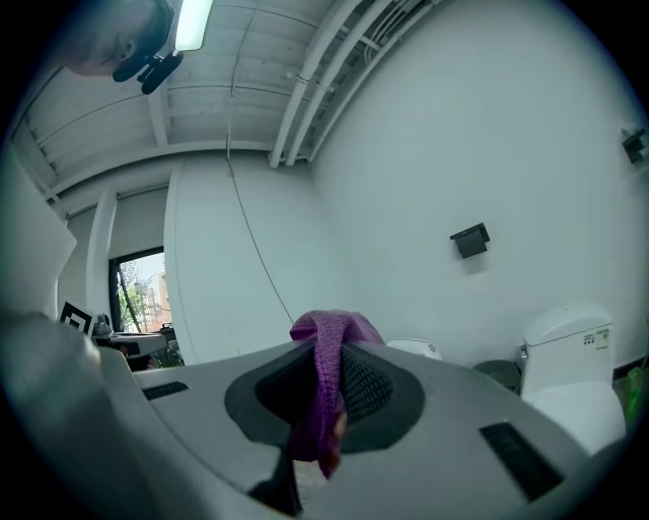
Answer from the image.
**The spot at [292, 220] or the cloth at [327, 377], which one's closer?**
That's the cloth at [327, 377].

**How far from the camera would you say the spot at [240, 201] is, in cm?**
Close to 128.5 cm.

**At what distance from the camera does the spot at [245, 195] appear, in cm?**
Somewhere near 132.6 cm.

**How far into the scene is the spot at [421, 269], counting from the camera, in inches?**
Roughly 37.4 in from the viewpoint.

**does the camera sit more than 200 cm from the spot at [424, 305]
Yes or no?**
no

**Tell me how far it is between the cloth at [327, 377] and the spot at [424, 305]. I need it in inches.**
Somewhere around 45.0 in.

